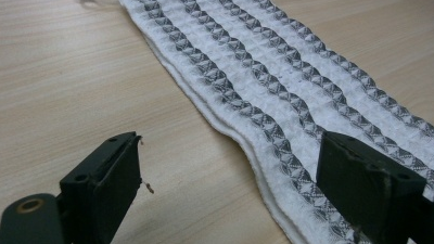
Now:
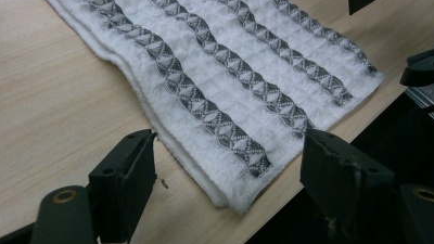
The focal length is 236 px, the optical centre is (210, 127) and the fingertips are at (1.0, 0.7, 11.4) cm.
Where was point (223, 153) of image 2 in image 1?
[337, 242]
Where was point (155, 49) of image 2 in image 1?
[269, 130]
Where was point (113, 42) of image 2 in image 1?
[229, 118]
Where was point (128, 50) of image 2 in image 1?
[247, 129]
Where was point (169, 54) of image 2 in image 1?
[281, 135]
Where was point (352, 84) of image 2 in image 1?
out of view
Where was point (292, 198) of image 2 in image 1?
out of view
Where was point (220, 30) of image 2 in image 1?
[317, 111]
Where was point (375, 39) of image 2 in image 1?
out of view
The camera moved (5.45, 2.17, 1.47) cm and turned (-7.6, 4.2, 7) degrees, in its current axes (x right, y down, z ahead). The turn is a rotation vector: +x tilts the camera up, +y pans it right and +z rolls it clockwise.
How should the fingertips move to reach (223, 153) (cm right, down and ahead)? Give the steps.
Match in image 1: (337, 242)
Lens distortion: small
Without the rotation = (337, 242) rotated by (7.6, -4.2, -7) degrees = (320, 189)
Shift in x = 320 - 223 = 97 px
Pixels from centre = 320 - 210 = 110 px
Depth = (focal length * move right - pixels from centre * move ahead) / shift = (236 * 5.45 - 110 * 1.47) / 97 = (1286.2 - 161.7) / 97 = 1124.5 / 97 = 11.6 cm
Right of the camera = (x - centre x) * depth / focal length = (223 - 210) * 11.6 / 236 = 0.6 cm
Down from the camera = (y - centre y) * depth / focal length = (153 - 127) * 11.6 / 236 = 1.3 cm
Offset = (right, down, depth) - fingertips = (0.6, 1.3, 11.6) - (1.0, 0.7, 11.4) = (-0.4, 0.6, 0.2) cm
Between the fingers? yes
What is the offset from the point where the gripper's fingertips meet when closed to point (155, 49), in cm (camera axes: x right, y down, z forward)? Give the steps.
Match in image 1: (269, 130)
Lens distortion: small
Without the rotation = (269, 130) rotated by (7.6, -4.2, -7) degrees = (249, 93)
Shift in x = 249 - 155 = 94 px
Pixels from centre = 249 - 210 = 39 px
Depth = (focal length * move right - pixels from centre * move ahead) / shift = (236 * 5.45 - 39 * 1.47) / 94 = (1286.2 - 57.33) / 94 = 1228.87 / 94 = 13.1 cm
Right of the camera = (x - centre x) * depth / focal length = (155 - 210) * 13.1 / 236 = -3.1 cm
Down from the camera = (y - centre y) * depth / focal length = (49 - 127) * 13.1 / 236 = -4.3 cm
Offset = (right, down, depth) - fingertips = (-3.1, -4.3, 13.1) - (1.0, 0.7, 11.4) = (-4.1, -5.0, 1.7) cm
Between the fingers? no
